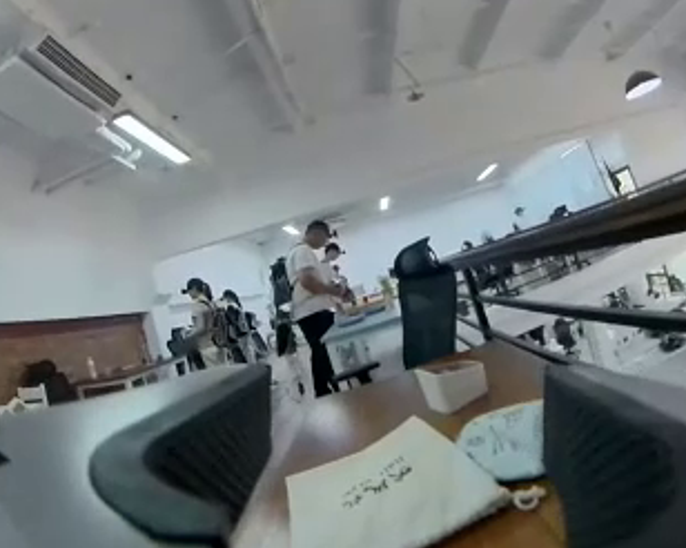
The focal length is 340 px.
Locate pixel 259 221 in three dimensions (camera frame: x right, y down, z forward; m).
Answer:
(-1.152, -0.690, 4.559)

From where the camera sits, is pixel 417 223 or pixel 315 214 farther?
pixel 417 223

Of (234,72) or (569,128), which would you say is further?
(569,128)

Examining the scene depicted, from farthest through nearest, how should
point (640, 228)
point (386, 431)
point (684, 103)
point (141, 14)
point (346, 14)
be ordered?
1. point (684, 103)
2. point (346, 14)
3. point (141, 14)
4. point (386, 431)
5. point (640, 228)

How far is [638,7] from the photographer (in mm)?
2608

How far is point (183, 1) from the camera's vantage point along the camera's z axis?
79.95 inches

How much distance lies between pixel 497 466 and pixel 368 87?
15.420 feet

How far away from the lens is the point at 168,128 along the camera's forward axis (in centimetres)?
334.4

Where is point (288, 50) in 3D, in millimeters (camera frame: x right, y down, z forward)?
(-642, -2284, 3012)

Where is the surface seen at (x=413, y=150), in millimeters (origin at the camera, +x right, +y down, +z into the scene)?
(952, -1699, 4337)

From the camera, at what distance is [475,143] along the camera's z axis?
4.25 meters

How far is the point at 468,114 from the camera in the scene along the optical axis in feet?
13.85

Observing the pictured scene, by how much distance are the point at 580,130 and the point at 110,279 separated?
7010 mm

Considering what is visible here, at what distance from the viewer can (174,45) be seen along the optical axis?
2461mm

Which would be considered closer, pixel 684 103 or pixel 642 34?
pixel 642 34

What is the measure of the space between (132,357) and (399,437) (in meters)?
4.73

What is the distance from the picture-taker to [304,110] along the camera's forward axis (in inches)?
164.13

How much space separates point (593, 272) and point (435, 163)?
2.85 metres

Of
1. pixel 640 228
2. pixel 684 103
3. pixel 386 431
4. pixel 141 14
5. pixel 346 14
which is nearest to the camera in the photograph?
pixel 640 228

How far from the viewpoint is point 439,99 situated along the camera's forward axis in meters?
4.24

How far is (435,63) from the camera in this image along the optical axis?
12.968 ft

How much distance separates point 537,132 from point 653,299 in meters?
3.54

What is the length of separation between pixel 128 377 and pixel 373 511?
3877 mm
